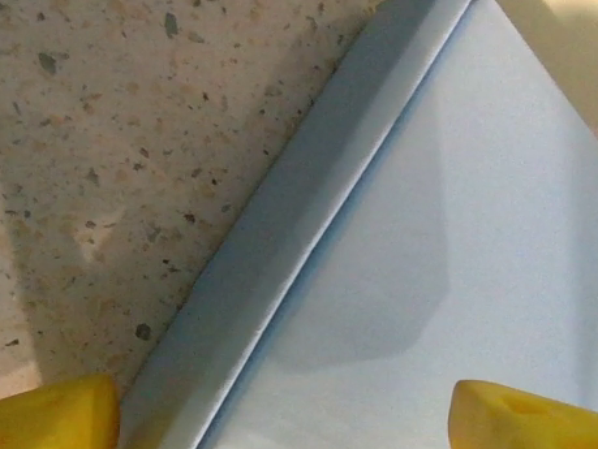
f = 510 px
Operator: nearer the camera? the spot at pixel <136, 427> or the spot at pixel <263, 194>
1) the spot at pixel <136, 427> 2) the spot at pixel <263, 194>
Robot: 1) the spot at pixel <136, 427>
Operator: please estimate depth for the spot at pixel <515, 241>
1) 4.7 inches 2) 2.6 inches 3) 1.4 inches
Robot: 1) 4.7 inches
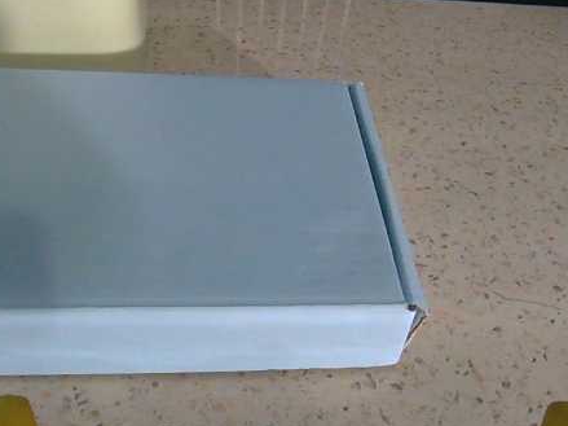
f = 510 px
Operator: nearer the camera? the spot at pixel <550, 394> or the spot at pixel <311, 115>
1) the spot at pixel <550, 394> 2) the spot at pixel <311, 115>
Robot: 1) the spot at pixel <550, 394>
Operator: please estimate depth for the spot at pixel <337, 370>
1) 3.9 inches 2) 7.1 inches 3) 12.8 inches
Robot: 2) 7.1 inches
